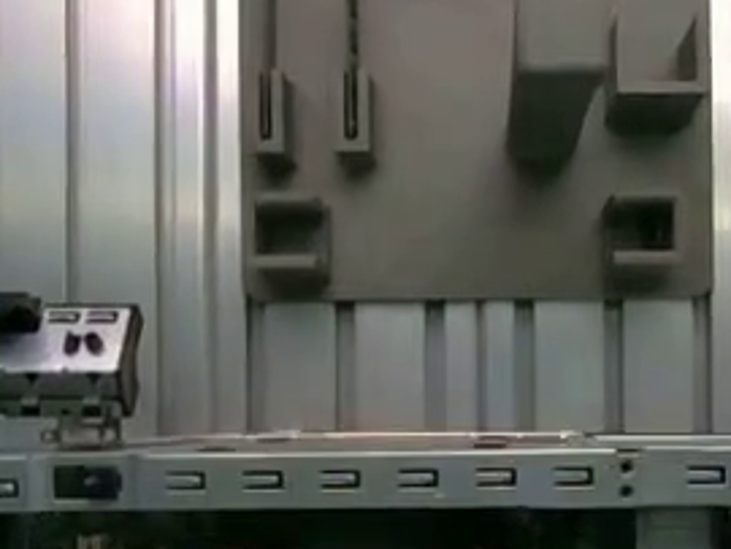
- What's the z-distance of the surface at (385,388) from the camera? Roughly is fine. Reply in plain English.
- The depth is 19 inches.
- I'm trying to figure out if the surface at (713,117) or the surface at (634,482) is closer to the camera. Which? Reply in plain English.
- The surface at (634,482), by the look of it.
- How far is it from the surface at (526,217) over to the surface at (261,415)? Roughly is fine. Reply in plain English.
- I'd say 6 inches.
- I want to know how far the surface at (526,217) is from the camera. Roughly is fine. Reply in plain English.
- 19 inches, roughly.
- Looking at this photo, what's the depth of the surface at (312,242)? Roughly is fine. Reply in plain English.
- I'd say 18 inches.
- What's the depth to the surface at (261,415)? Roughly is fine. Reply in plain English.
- Approximately 19 inches.
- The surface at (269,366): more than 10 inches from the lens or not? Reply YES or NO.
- YES
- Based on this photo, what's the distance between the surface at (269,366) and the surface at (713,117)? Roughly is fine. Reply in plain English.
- Estimated: 9 inches.
